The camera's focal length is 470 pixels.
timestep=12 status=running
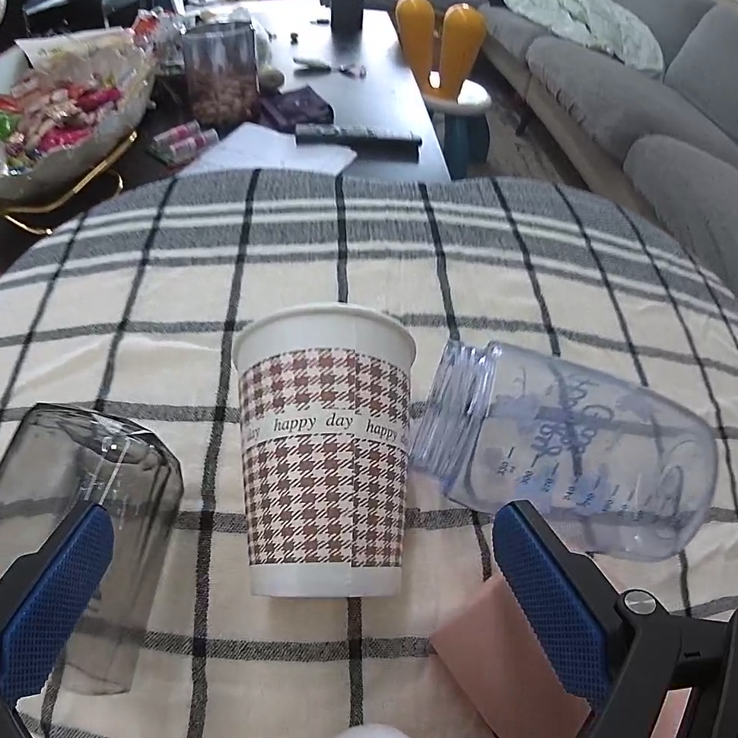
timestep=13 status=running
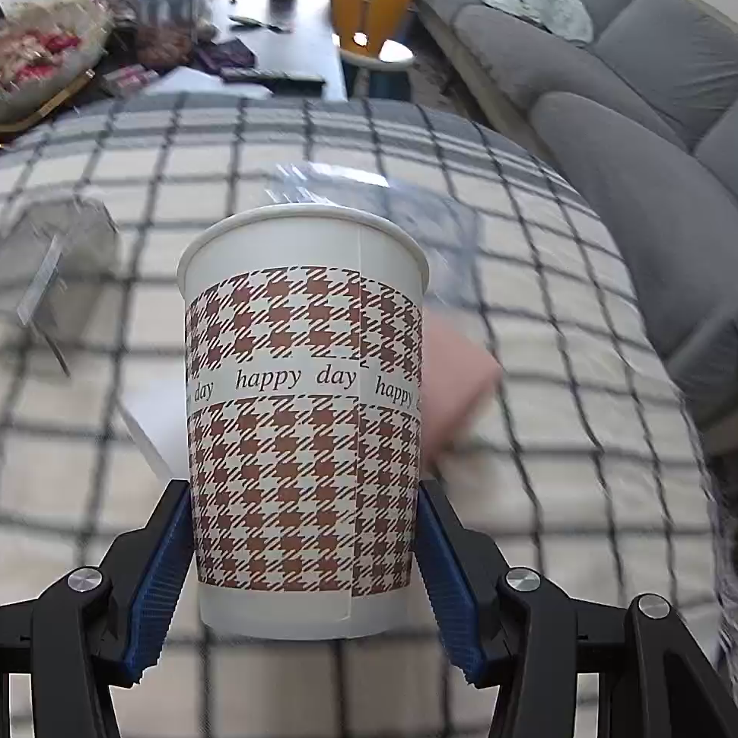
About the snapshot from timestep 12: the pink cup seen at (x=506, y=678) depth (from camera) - 10.7 centimetres
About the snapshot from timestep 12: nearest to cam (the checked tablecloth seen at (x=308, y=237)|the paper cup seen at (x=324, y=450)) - the paper cup
